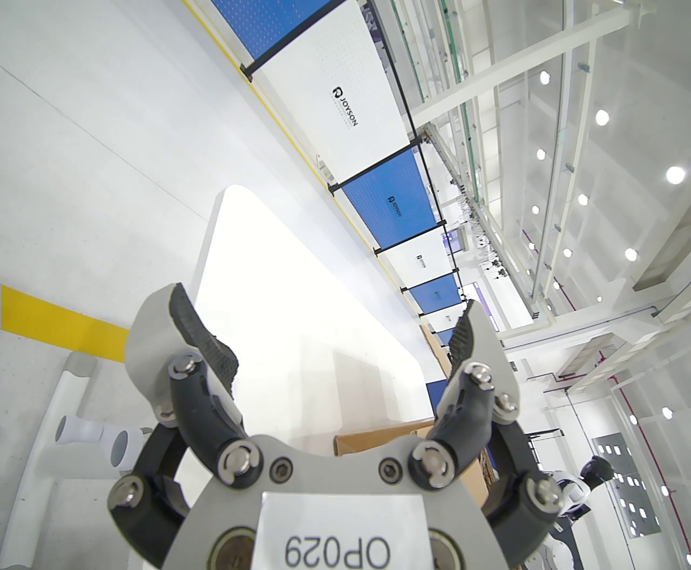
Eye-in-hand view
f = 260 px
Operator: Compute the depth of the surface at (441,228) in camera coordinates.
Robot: 3.744 metres
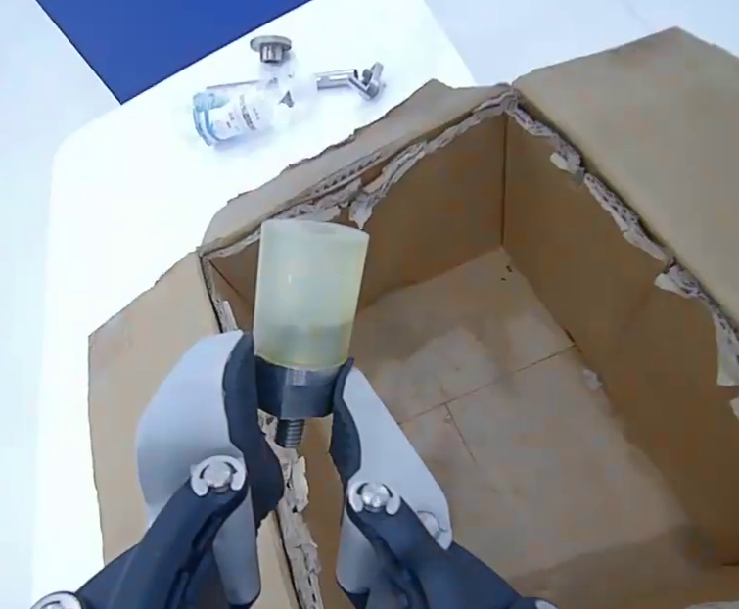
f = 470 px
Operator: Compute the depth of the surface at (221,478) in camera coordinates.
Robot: 0.083 metres
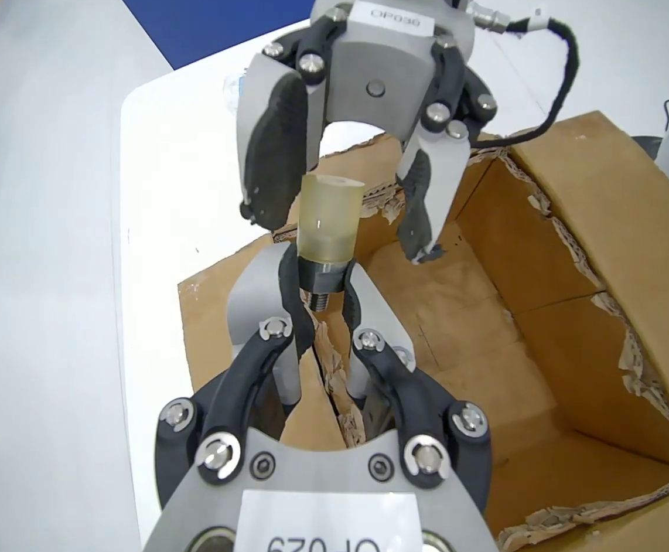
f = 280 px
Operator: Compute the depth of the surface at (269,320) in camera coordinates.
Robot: 0.094 metres
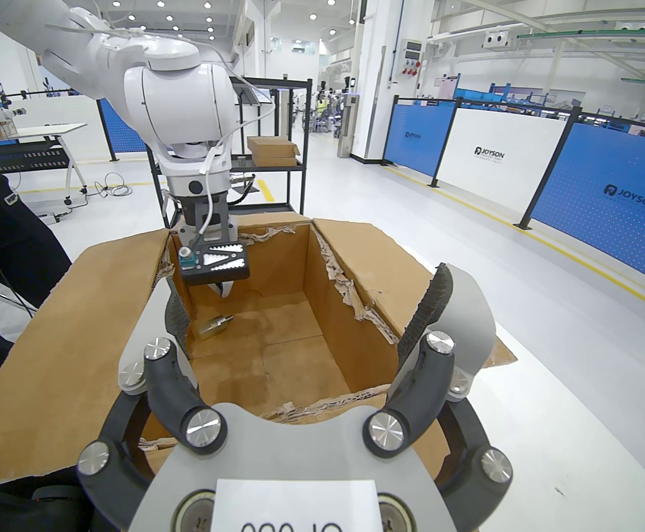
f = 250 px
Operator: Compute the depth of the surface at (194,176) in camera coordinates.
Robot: 0.262 metres
